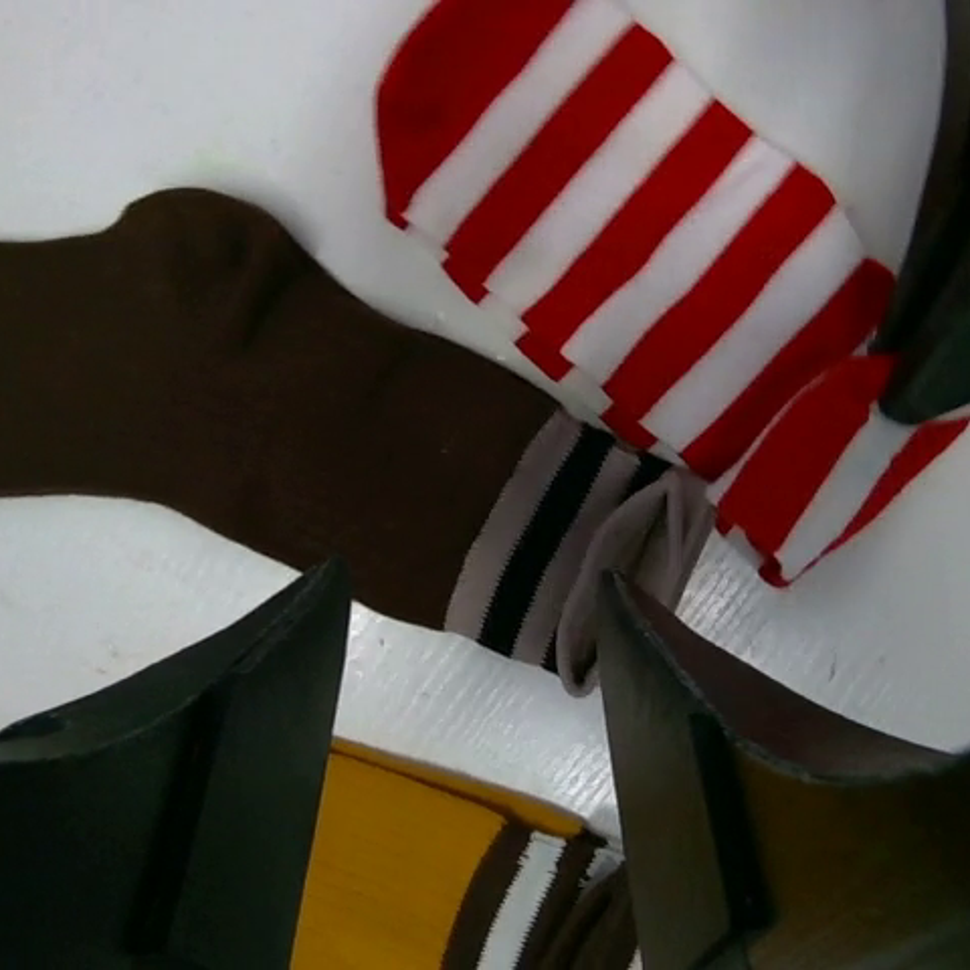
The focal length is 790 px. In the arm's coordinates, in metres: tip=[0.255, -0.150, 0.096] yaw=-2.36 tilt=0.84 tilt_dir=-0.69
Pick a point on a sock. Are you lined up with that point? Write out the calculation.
Sock: pixel (170, 358)
Spot straight below the gripper: (514, 541)
Gap right in the picture ≈ -0.104 m
Gap up in the picture ≈ 0.053 m
Picture right, in the arm's axes = (cos(yaw), sin(yaw)) = (cos(-2.36), sin(-2.36)) = (-0.710, -0.704)
Picture up, in the arm's axes = (-sin(yaw), cos(yaw)) = (0.704, -0.710)
Move = gap right * picture right + gap up * picture up = -0.104 * (-0.710, -0.704) + 0.053 * (0.704, -0.710) = (0.111, 0.036) m
Target = tip + move = (0.255, -0.150) + (0.111, 0.036) = (0.366, -0.114) m
Distance to move = sqrt(0.111^2 + 0.036^2) = 0.117 m
Lined up (within 0.02 m)? 0.117 >= 0.02, so no
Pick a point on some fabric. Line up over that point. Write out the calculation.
Fabric: pixel (669, 257)
Spot straight below the gripper: (514, 541)
Gap right in the picture ≈ 0.042 m
Gap up in the picture ≈ 0.079 m
Picture right, in the arm's axes = (cos(yaw), sin(yaw)) = (cos(-2.36), sin(-2.36)) = (-0.710, -0.704)
Picture up, in the arm's axes = (-sin(yaw), cos(yaw)) = (0.704, -0.710)
Move = gap right * picture right + gap up * picture up = 0.042 * (-0.710, -0.704) + 0.079 * (0.704, -0.710) = (0.026, -0.086) m
Target = tip + move = (0.255, -0.150) + (0.026, -0.086) = (0.281, -0.236) m
Distance to move = sqrt(0.026^2 + (-0.086)^2) = 0.090 m
Lined up already (within 0.02 m)? 0.090 >= 0.02, so no
